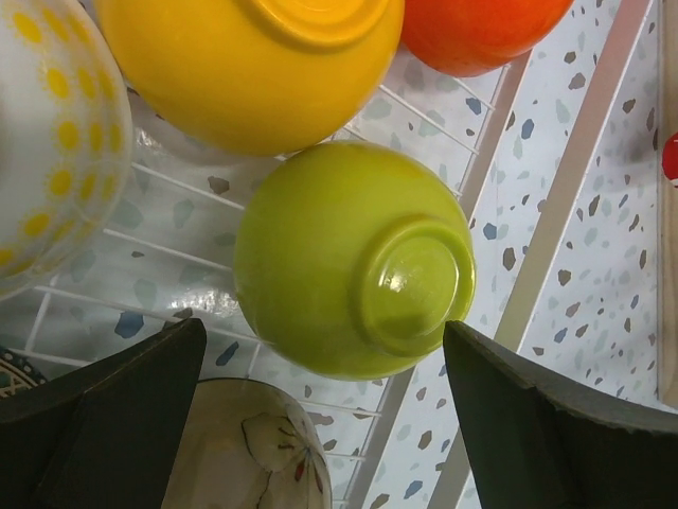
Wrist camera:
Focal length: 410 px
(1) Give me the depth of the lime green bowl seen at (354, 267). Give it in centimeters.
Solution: 14.2 centimeters
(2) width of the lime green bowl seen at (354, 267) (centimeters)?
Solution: 9.5 centimeters
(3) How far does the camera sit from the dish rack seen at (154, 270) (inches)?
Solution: 8.0 inches
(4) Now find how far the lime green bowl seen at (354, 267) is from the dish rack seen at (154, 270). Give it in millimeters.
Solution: 116 millimeters
